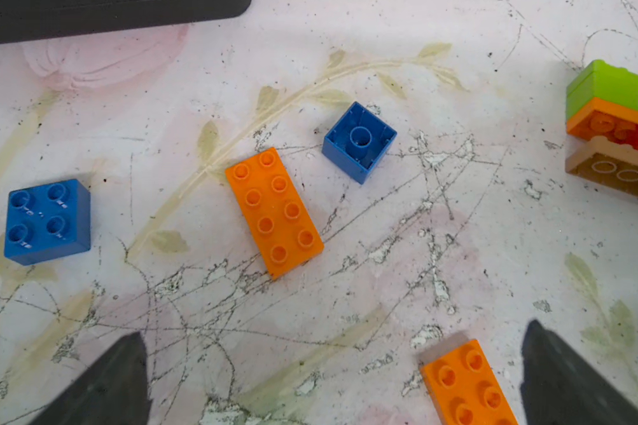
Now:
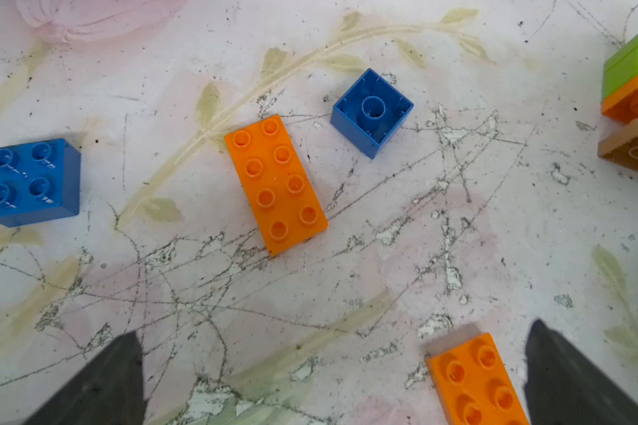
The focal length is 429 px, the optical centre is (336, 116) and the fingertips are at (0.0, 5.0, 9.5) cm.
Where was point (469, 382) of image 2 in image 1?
[460, 385]
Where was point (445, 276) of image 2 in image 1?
[433, 289]
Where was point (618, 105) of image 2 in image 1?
[580, 125]
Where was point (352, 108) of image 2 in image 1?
[341, 139]
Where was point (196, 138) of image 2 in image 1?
[198, 173]
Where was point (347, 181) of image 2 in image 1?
[340, 206]
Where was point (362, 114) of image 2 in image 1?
[351, 143]
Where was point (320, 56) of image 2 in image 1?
[310, 92]
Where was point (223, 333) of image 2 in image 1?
[231, 354]
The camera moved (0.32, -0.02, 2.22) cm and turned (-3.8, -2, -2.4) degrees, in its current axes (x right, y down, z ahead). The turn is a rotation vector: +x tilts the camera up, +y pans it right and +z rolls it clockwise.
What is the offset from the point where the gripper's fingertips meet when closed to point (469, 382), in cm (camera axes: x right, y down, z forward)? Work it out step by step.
Same point in image 1: (460, 385)
Lens distortion: small
With the camera's turn undone = (460, 385) rotated by (3.8, 2, 2.4) degrees = (461, 354)
Shift in y = 354 - 382 = -28 px
Pixels from centre = 354 - 116 = 238 px
Depth = (focal length * move down - pixels from centre * move ahead) / shift = (429 * (-0.02) - 238 * 2.22) / (-28) = (-8.58 - 528.36) / (-28) = -536.94 / (-28) = 19.2 cm
Right of the camera ≈ 6.0 cm
Down from the camera ≈ 11.2 cm
From the fingertips = (right, down, depth) - fingertips = (6.0, 11.2, 19.2) - (0.0, 5.0, 9.5) = (6.0, 6.2, 9.7) cm
Between the fingers? no
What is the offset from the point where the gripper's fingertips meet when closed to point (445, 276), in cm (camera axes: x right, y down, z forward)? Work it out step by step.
Same point in image 1: (433, 289)
Lens distortion: small, but non-square pixels can throw off triangulation
Estimated depth ≈ 21.7 cm
Right of the camera ≈ 5.5 cm
Down from the camera ≈ 7.6 cm
From the fingertips = (right, down, depth) - fingertips = (5.5, 7.6, 21.7) - (0.0, 5.0, 9.5) = (5.5, 2.6, 12.2) cm
Between the fingers? no
